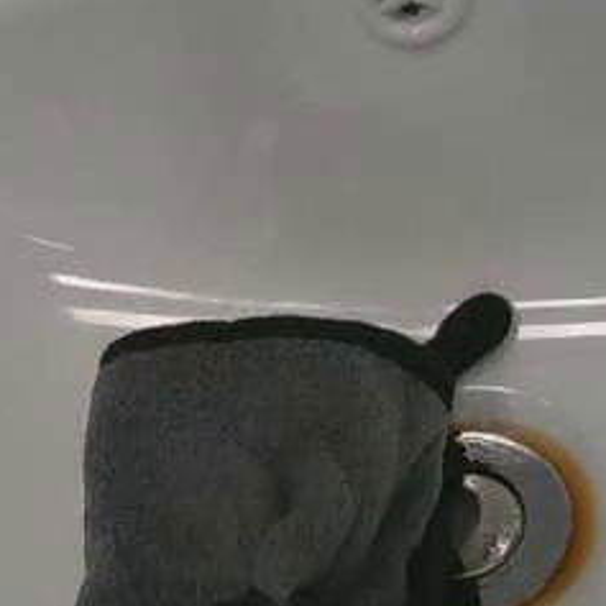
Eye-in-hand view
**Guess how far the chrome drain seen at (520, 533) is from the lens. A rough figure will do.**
25 cm

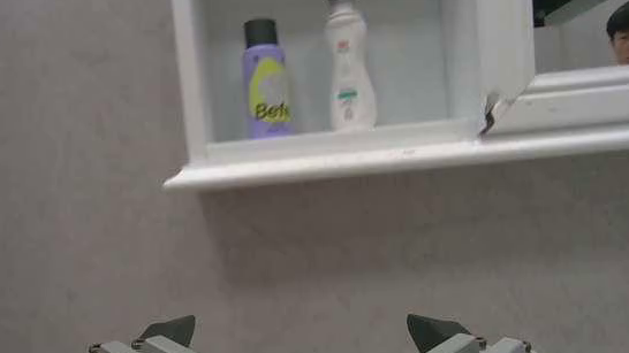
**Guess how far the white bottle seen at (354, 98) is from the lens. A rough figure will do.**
45 cm

